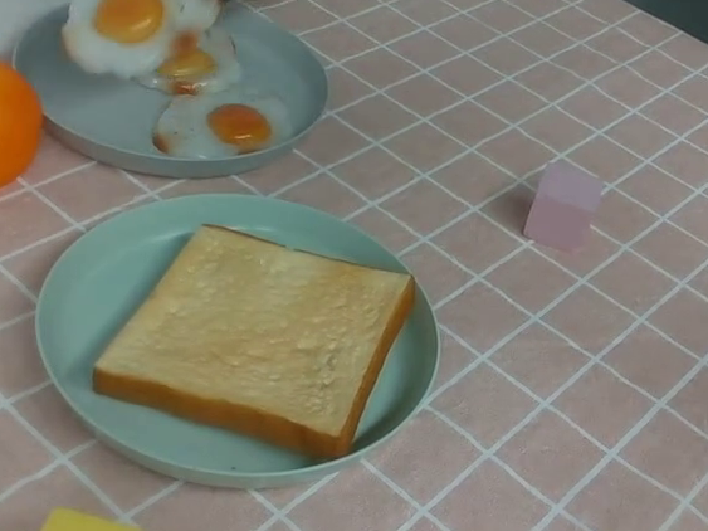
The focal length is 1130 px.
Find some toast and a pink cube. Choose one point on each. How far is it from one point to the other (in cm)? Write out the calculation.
Toast: at (250, 346), depth ≈ 53.7 cm
Pink cube: at (569, 195), depth ≈ 69.1 cm
Offset across the image ≈ 18.7 cm
Depth offset = 69.1 - 53.7 = 15.4 cm
Straight-line distance = √(offset across the image² + depth offset²) = √(18.7² + 15.4²) = 24.2 cm
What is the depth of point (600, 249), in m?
0.71
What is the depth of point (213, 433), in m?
0.52
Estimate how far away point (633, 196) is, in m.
0.77
